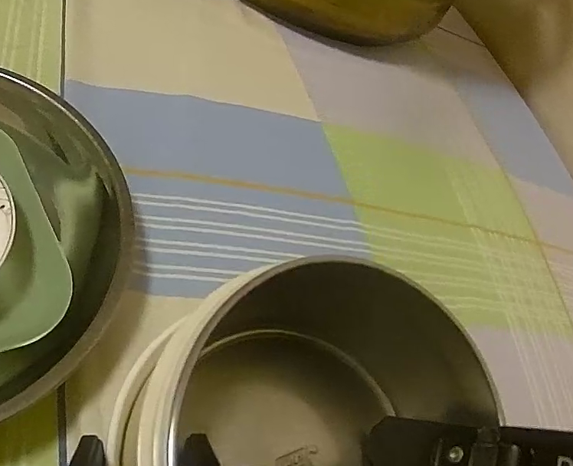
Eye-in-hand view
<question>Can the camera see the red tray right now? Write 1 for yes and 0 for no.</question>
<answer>0</answer>
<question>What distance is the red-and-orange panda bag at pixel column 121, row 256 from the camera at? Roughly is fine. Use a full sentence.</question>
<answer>I don't see any red-and-orange panda bag in this image.</answer>
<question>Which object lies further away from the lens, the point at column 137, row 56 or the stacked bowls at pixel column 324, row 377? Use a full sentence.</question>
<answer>Checking the point at column 137, row 56 against the stacked bowls at pixel column 324, row 377, the farther from the camera turns out to be the point at column 137, row 56.</answer>
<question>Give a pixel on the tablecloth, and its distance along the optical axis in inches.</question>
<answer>column 316, row 147, 15 in</answer>
